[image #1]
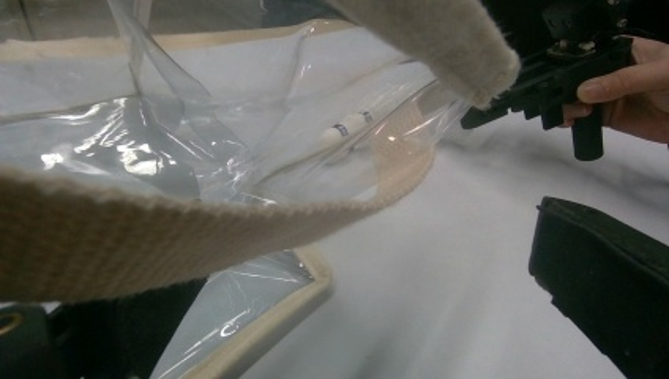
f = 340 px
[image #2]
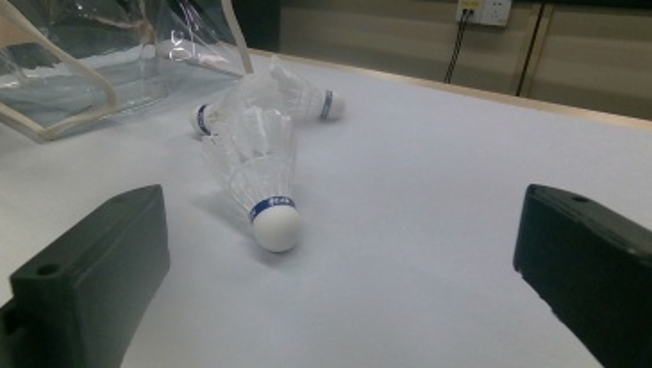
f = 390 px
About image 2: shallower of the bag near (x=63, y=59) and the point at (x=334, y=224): the point at (x=334, y=224)
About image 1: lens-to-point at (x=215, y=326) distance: 15 cm
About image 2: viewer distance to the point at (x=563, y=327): 17 cm
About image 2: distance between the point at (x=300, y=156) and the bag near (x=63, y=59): 20 cm
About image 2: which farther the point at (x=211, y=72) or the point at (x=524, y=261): the point at (x=211, y=72)
